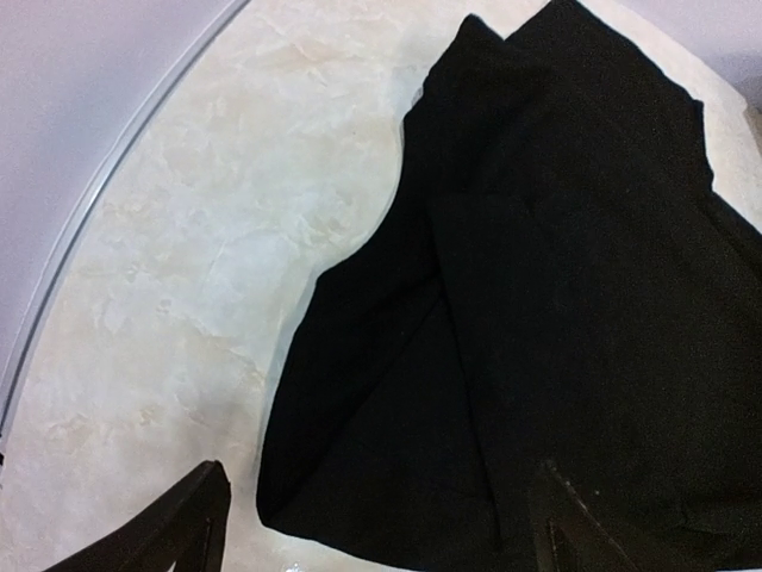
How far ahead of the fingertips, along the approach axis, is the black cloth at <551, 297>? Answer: 13.3 cm
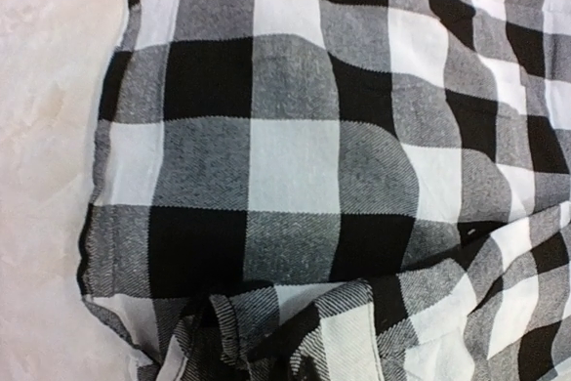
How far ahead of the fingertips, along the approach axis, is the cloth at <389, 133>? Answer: 9.2 cm
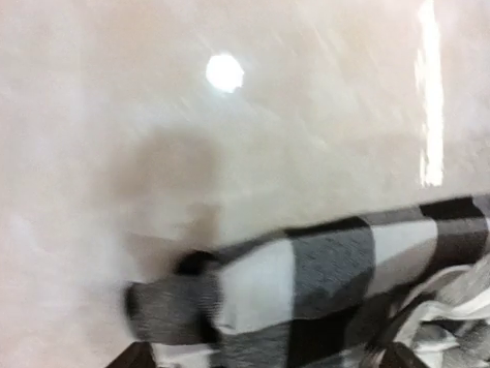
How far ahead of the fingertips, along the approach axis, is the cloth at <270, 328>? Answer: 4.6 cm
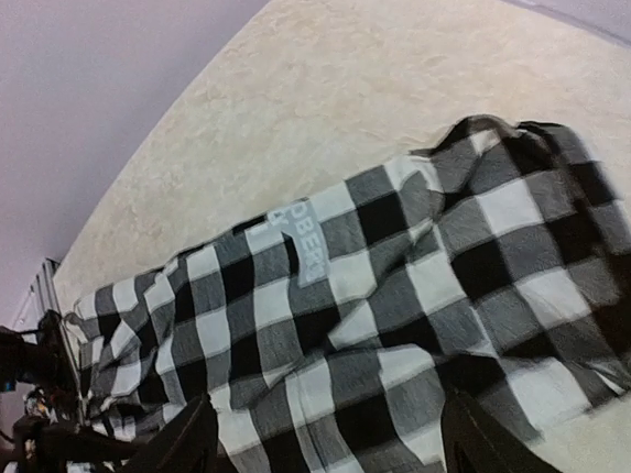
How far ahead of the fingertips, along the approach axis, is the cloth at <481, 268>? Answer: 15.5 cm
